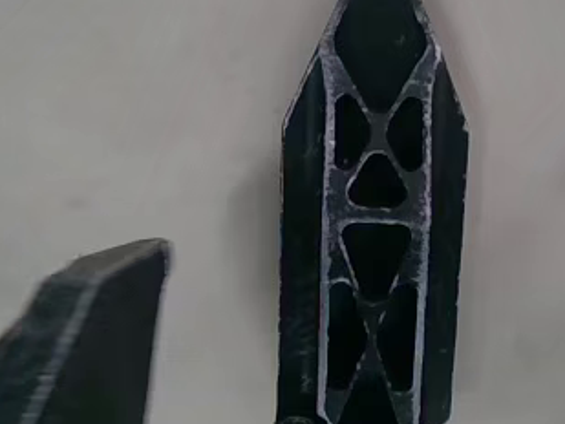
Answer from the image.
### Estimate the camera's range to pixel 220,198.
12 cm

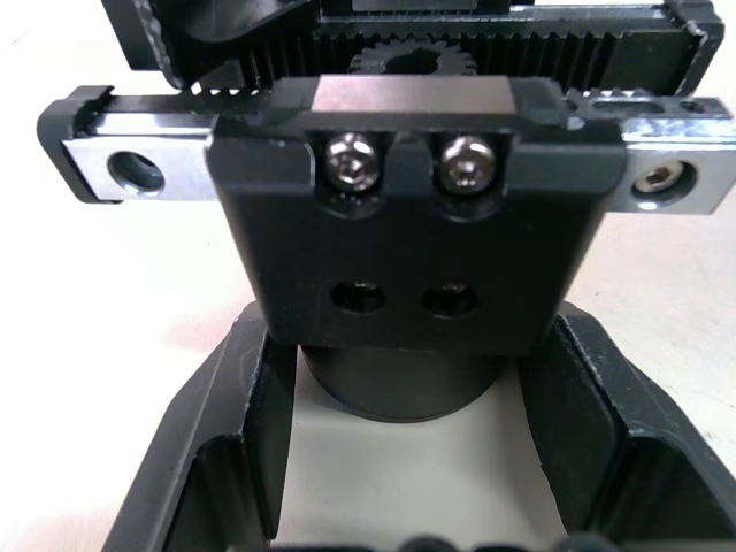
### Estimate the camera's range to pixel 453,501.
8 cm

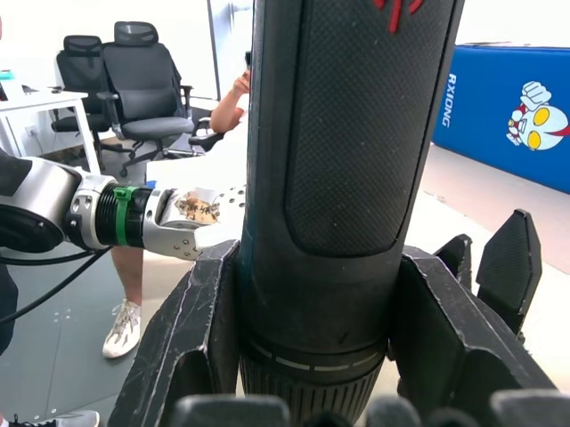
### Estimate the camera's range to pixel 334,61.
5 cm

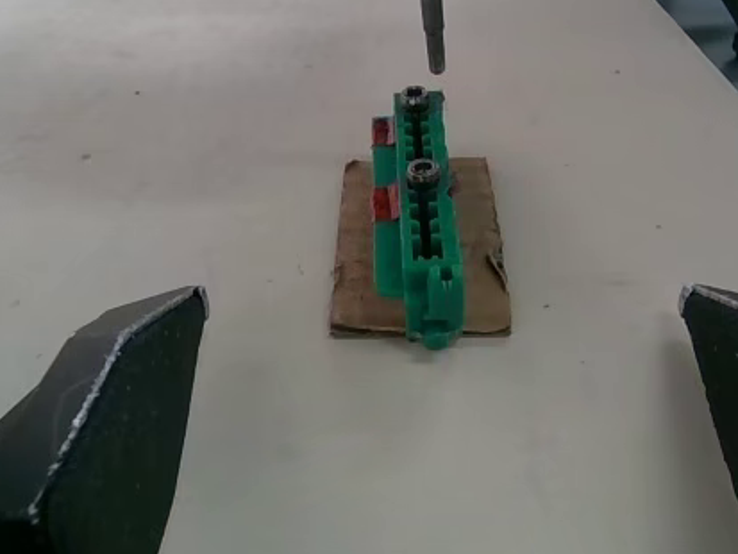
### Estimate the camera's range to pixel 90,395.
7 cm

